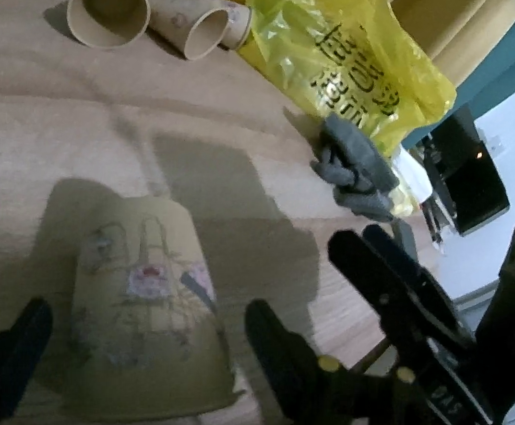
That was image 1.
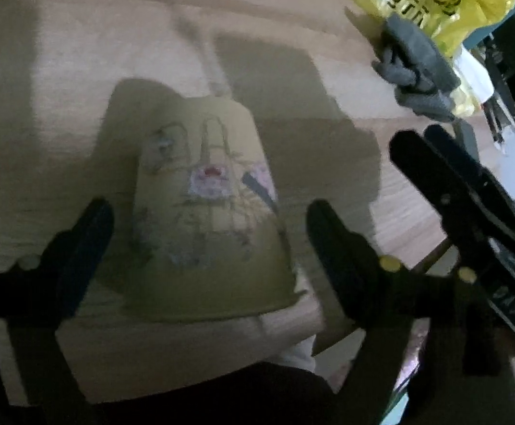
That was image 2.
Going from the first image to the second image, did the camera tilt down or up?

down

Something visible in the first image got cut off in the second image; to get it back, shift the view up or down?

up

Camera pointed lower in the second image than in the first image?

yes

